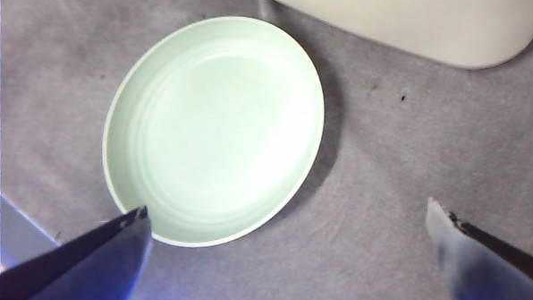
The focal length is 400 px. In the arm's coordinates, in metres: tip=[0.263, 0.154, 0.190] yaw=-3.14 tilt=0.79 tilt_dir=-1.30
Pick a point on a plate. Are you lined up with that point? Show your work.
Plate: at (215, 130)
Where the gripper would land if lowered vertically: (351, 264)
Gap right in the image ≈ -0.112 m
Gap up in the image ≈ 0.111 m
Image right, in the arm's axes = (cos(yaw), sin(yaw)) = (cos(-3.14), sin(-3.14)) = (-1.000, -0.002)
Image up, in the arm's axes = (-sin(yaw), cos(yaw)) = (0.002, -1.000)
Move = gap right × image right + gap up × image up = -0.112 × (-1.000, -0.002) + 0.111 × (0.002, -1.000) = (0.112, -0.111) m
Target = tip + move = (0.263, 0.154) + (0.112, -0.111) = (0.375, 0.043) m
Length of the move = √(0.112² + (-0.111)²) = 0.158 m
Lined up (within 0.02 m)? 0.158 ≥ 0.02, so no
